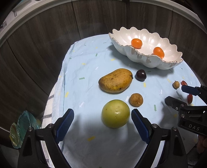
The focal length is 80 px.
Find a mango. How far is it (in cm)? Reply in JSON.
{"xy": [115, 80], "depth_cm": 15.2}
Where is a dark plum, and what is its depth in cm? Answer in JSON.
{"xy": [140, 75], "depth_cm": 17.5}
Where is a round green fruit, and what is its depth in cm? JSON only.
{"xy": [115, 113], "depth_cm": 10.6}
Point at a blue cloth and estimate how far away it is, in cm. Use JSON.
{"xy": [80, 64], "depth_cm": 23.3}
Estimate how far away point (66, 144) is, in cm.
11.1
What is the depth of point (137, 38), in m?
0.296
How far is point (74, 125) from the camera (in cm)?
13.4
